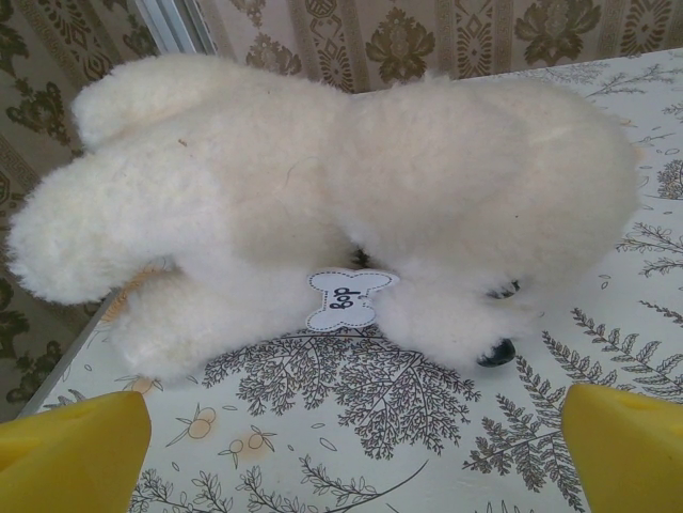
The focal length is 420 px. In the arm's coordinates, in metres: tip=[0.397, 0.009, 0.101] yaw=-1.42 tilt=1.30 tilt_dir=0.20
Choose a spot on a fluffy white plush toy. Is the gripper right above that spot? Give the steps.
Fluffy white plush toy: pixel (320, 192)
Spot straight below the gripper: below the picture
Error right in the picture ~ -0.007 m
Error up in the picture ~ 0.072 m
Picture right, in the arm's axes = (cos(yaw), sin(yaw)) = (cos(-1.42), sin(-1.42)) = (0.150, -0.989)
Picture up, in the arm's axes = (-sin(yaw), cos(yaw)) = (0.989, 0.150)
Move = error right * picture right + error up * picture up = -0.007 * (0.150, -0.989) + 0.072 * (0.989, 0.150) = (0.070, 0.018) m
New position = tip + move = (0.397, 0.009) + (0.070, 0.018) = (0.467, 0.027) m
Distance to move = sqrt(0.070**2 + 0.018**2) = 0.072 m
Lined up (within 0.02 m)? 0.072 >= 0.02, so no
